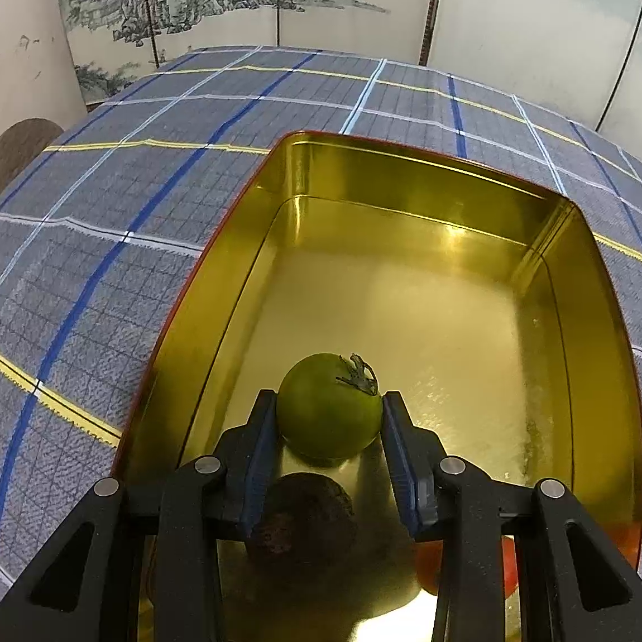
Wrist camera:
The large green tomato @ [327, 399] is approximately 3.4 cm in width.
Seen from the camera, the large green tomato @ [327, 399] lies at a depth of 10.1 cm.
